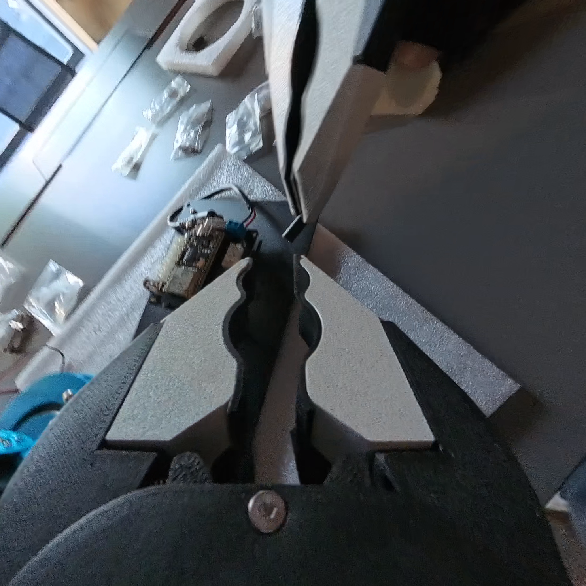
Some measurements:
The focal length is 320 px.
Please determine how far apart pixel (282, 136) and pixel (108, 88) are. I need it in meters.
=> Looks like 0.467 m.
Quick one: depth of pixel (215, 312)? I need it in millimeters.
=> Its depth is about 98 mm.
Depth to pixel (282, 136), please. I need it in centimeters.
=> 14.2 cm.
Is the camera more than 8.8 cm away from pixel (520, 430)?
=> Yes.
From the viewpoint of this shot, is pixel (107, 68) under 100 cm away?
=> Yes.
